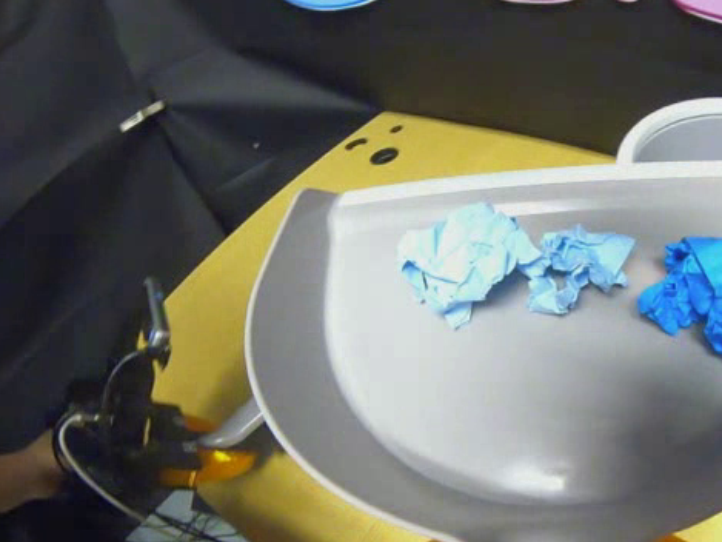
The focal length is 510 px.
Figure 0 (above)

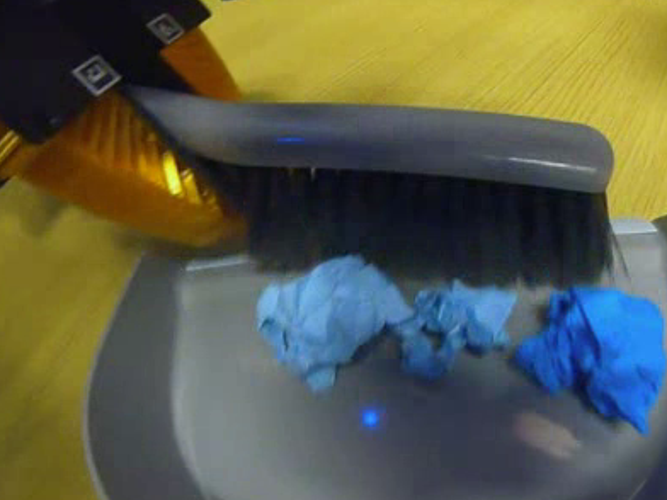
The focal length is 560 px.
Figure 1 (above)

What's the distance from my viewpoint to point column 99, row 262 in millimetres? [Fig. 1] about 250 millimeters
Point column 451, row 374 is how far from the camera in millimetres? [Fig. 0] about 163 millimeters
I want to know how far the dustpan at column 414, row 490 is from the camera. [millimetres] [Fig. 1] about 136 millimeters
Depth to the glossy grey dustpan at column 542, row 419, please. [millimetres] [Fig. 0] about 142 millimeters
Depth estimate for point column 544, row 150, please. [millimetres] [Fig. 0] about 511 millimeters
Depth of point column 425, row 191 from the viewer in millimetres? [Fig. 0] about 196 millimeters
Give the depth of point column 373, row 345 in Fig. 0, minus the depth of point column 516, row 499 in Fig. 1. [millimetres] 54 millimeters
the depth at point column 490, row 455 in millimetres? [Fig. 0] about 142 millimeters
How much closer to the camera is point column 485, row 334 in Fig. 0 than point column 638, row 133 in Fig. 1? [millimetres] 60 millimeters
